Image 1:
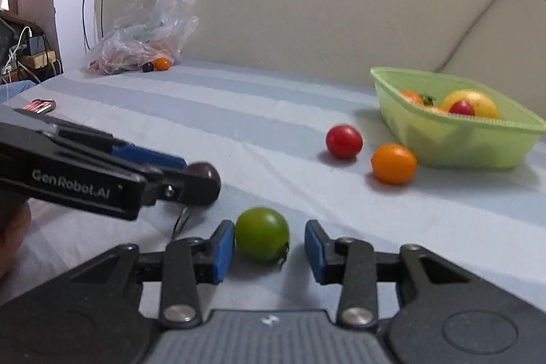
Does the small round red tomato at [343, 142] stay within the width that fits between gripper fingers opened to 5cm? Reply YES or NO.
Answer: YES
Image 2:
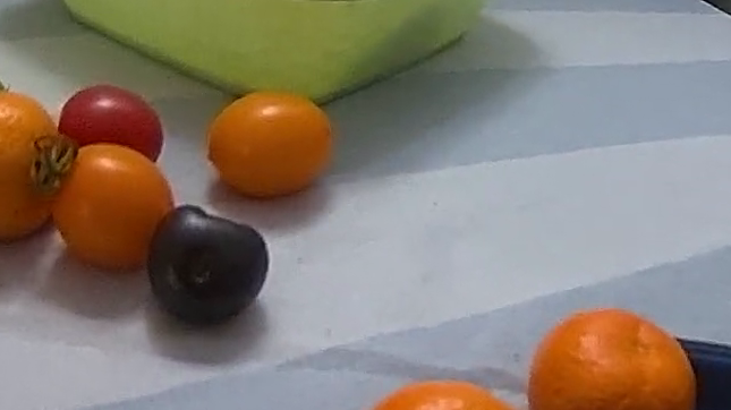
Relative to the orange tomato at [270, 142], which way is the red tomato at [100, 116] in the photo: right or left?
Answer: left
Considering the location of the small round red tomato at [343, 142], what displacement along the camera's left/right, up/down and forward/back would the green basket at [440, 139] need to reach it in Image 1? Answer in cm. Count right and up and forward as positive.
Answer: (-7.5, -0.1, 2.4)
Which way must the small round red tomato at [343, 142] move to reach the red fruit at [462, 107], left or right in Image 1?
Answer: right
